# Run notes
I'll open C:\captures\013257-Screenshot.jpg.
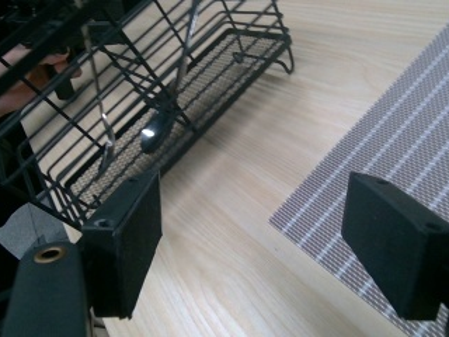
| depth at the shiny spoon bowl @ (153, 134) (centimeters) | 22.6 |
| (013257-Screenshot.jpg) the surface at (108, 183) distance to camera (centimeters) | 24.1 |
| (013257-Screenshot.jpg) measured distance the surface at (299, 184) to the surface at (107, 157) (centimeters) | 13.6 |
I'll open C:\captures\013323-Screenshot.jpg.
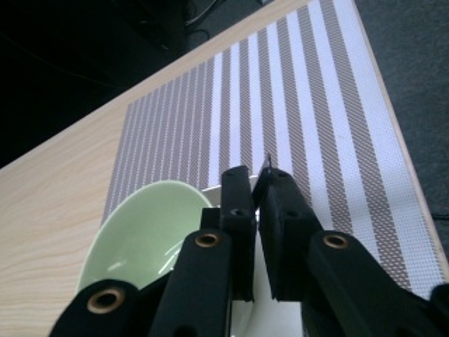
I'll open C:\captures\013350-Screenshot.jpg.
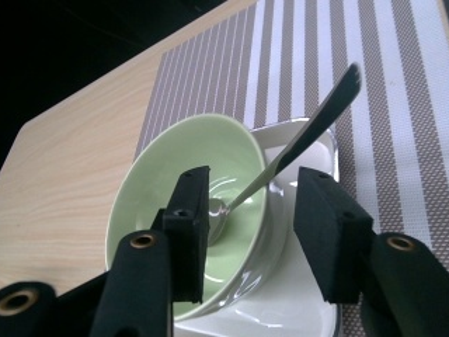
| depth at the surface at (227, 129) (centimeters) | 18.3 |
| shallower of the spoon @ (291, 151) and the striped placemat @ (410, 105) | spoon |
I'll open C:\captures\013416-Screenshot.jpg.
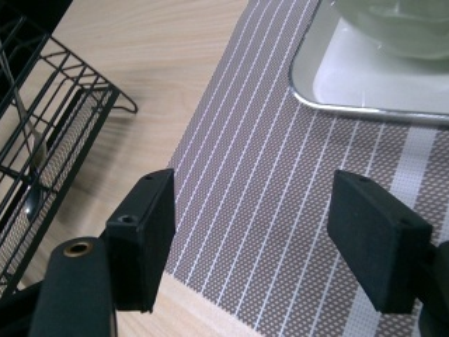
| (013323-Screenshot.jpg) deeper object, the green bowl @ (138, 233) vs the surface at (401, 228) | green bowl @ (138, 233) |
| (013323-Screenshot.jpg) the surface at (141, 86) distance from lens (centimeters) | 43.2 |
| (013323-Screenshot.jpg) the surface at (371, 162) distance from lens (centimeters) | 19.6 |
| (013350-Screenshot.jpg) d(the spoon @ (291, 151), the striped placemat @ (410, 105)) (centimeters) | 13.9 |
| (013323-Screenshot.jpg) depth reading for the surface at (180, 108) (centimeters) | 34.8 |
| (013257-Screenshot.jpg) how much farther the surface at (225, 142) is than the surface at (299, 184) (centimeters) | 5.1 |
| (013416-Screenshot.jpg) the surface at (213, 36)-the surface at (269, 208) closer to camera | surface at (269, 208) |
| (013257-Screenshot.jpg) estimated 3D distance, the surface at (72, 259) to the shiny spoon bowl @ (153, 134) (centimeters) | 17.2 |
